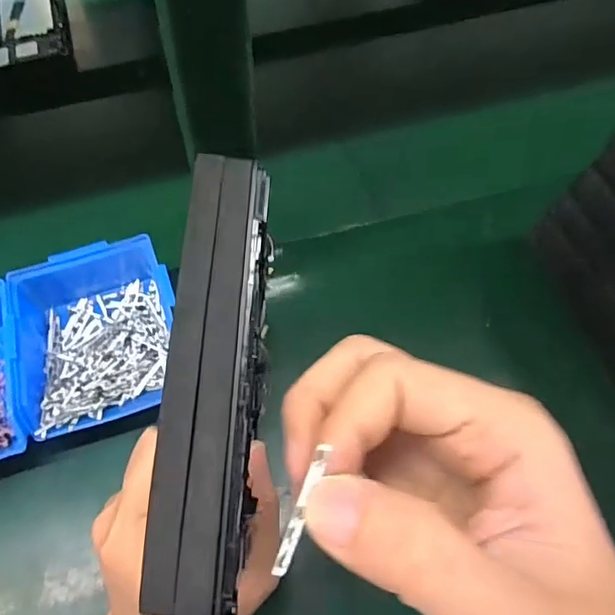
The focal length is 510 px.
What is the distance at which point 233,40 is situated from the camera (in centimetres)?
25.3

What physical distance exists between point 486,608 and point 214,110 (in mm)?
262

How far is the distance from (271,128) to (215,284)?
60.0 cm

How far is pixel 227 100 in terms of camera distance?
0.938 feet

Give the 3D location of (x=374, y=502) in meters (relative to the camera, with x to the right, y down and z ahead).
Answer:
(0.016, 0.049, 0.137)

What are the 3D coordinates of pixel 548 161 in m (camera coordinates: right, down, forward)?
(0.236, -0.150, 0.534)

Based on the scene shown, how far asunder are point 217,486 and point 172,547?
0.068 feet

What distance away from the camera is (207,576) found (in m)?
0.152

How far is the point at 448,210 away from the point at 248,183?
1.191ft

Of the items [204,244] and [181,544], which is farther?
[204,244]

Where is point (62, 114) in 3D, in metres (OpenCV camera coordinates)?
(-0.354, -0.277, 0.674)

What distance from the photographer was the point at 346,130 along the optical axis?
783 mm

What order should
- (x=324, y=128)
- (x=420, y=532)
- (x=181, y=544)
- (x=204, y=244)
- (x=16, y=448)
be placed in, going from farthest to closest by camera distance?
(x=324, y=128)
(x=16, y=448)
(x=204, y=244)
(x=181, y=544)
(x=420, y=532)

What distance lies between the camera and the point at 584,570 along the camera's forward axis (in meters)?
0.156

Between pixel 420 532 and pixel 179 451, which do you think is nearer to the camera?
pixel 420 532

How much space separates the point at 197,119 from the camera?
28.9 centimetres

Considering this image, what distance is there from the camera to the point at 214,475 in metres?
0.159

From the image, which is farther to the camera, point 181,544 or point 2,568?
point 2,568

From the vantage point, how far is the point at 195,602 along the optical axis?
151mm

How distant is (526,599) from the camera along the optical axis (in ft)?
0.448

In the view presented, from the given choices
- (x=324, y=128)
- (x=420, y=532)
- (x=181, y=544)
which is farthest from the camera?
(x=324, y=128)

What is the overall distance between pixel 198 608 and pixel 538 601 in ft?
0.291
